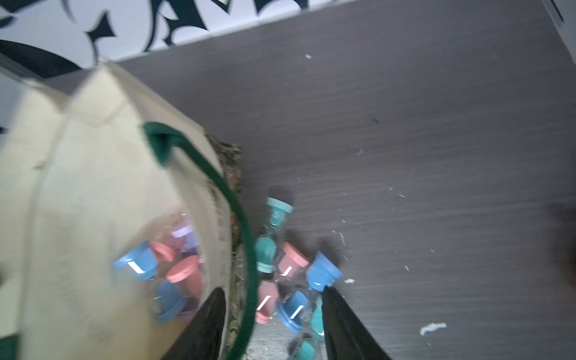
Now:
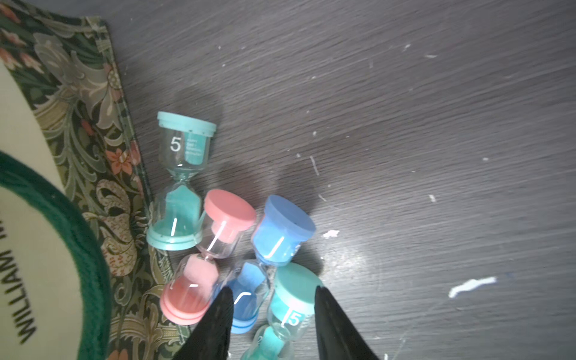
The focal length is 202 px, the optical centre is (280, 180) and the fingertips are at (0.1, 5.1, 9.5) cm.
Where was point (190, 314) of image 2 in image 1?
[265, 318]
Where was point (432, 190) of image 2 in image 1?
[406, 263]
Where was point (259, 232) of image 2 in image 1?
[310, 270]
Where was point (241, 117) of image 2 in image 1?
[304, 205]
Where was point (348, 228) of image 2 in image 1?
[360, 279]
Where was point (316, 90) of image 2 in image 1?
[345, 200]
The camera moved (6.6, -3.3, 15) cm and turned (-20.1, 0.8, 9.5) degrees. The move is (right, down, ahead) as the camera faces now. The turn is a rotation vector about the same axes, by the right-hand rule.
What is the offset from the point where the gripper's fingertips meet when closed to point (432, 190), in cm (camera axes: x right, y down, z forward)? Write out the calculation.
Match in image 1: (406, 263)
Lens distortion: small
Without the rotation = (406, 263) rotated by (20.1, -0.8, -9.5) degrees = (400, 168)
Shift in x = 400 - 432 = -32 px
Pixels from centre = 400 - 280 = 120 px
Depth = (focal length · move right - pixels from centre · move ahead) / shift = (202 · 6.6 - 120 · 15) / (-32) = (1333.2 - 1800) / (-32) = -466.8 / (-32) = 14.6 cm
Right of the camera = (x - centre x) · depth / focal length = (432 - 280) · 14.6 / 202 = 11.0 cm
Down from the camera = (y - centre y) · depth / focal length = (190 - 180) · 14.6 / 202 = 0.7 cm
Offset = (right, down, depth) - fingertips = (11.0, 0.7, 14.6) - (0.1, 5.1, 9.5) = (10.9, -4.4, 5.1) cm
Between the fingers? no
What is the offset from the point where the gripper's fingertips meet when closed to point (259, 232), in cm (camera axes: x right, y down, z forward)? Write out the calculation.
Match in image 1: (310, 270)
Lens distortion: small
Without the rotation = (310, 270) rotated by (20.1, -0.8, -9.5) degrees = (312, 189)
Shift in x = 312 - 259 = 53 px
Pixels from centre = 312 - 280 = 32 px
Depth = (focal length · move right - pixels from centre · move ahead) / shift = (202 · 6.6 - 32 · 15) / 53 = (1333.2 - 480) / 53 = 853.2 / 53 = 16.1 cm
Right of the camera ≈ -1.7 cm
Down from the camera ≈ 3.9 cm
Offset = (right, down, depth) - fingertips = (-1.7, 3.9, 16.1) - (0.1, 5.1, 9.5) = (-1.8, -1.2, 6.6) cm
Between the fingers? no
